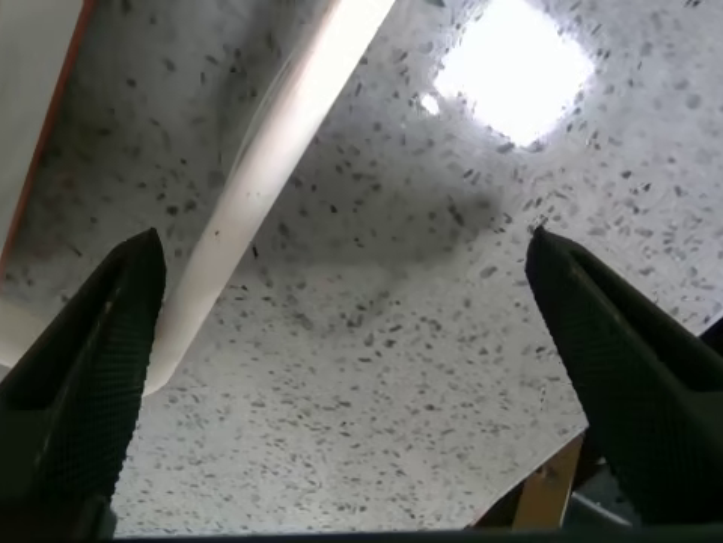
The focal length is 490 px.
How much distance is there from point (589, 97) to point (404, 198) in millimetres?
53

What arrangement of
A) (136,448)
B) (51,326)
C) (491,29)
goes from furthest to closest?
(136,448) → (491,29) → (51,326)

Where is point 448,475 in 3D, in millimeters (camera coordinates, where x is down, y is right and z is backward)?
(82, 34, -199)

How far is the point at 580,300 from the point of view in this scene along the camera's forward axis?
0.11 m

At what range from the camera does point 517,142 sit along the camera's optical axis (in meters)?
0.14

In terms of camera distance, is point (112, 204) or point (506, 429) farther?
point (506, 429)

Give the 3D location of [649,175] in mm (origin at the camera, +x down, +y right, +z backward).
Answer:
(-27, 80, -144)

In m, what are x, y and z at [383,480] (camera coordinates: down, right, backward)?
(0.084, 0.008, -0.197)

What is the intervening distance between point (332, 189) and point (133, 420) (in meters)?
0.08

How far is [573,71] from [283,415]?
13.9 centimetres

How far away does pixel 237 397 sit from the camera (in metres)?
0.17

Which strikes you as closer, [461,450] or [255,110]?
[255,110]

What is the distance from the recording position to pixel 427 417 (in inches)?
7.17

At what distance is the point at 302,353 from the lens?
0.533ft

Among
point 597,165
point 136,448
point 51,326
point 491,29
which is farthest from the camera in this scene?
point 136,448

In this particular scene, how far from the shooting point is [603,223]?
150mm

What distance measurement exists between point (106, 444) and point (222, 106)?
0.08 meters

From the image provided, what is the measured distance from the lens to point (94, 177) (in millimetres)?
126

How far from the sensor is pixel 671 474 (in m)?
0.08

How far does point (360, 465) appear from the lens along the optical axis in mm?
192

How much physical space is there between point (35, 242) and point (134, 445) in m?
0.09

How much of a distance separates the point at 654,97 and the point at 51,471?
0.16 meters

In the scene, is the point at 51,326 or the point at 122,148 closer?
the point at 51,326
